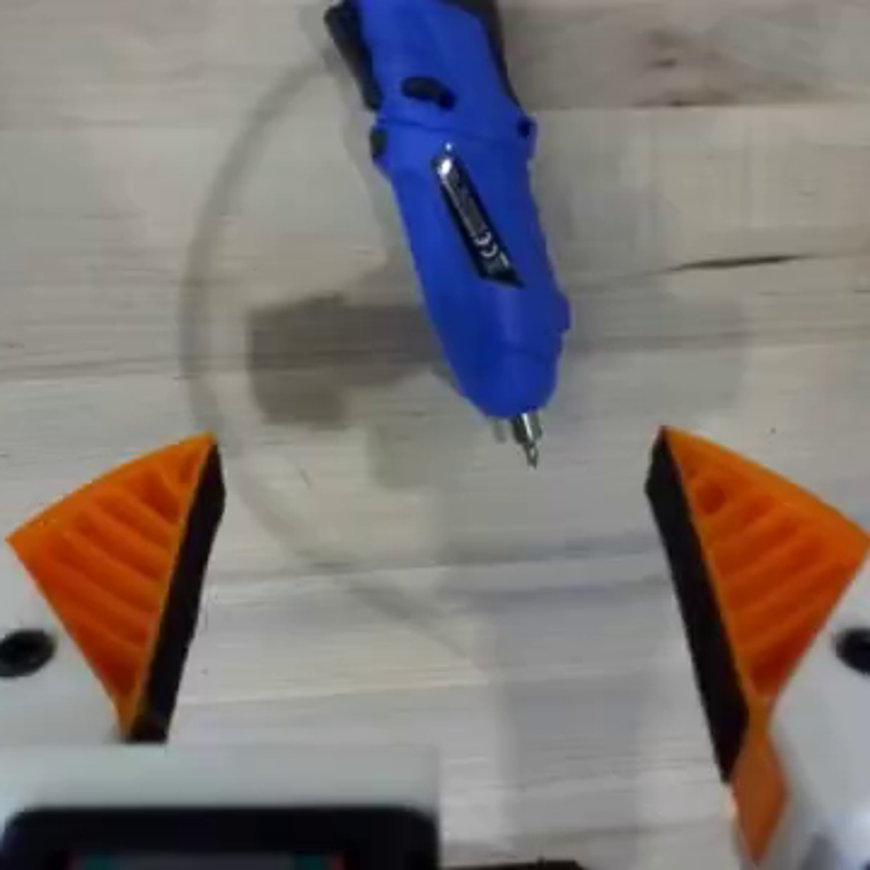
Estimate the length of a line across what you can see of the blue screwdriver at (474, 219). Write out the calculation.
Actual span: about 4.4 cm
Endpoints: (410, 242), (533, 200)
Span in the image = sqrt((533 - 410)^2 + (242 - 200)^2) = 130 px
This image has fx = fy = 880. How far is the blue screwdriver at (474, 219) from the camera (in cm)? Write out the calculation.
Depth = focal length * actual span / span in the image = 880 * 4.4 / 130 = 29.8 cm
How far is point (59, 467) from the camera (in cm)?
34.7
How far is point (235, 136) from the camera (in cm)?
31.9
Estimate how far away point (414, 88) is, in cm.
28.4
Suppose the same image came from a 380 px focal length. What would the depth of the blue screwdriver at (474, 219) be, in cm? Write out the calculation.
Depth = focal length * actual span / span in the image = 380 * 4.4 / 130 = 12.9 cm
